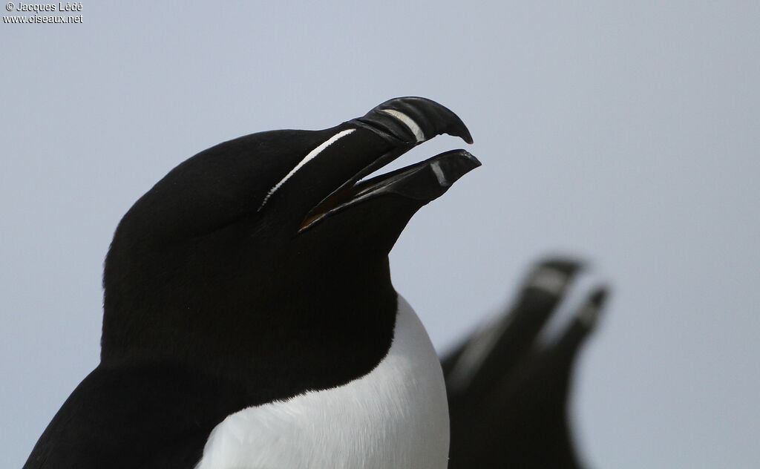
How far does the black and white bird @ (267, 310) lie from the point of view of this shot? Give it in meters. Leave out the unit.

0.353

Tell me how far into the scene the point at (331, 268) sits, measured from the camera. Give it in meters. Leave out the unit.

0.356

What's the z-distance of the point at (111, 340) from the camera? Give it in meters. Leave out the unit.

0.366

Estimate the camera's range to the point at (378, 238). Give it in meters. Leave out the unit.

0.358

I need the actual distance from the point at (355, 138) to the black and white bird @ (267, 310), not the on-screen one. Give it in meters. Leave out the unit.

0.051

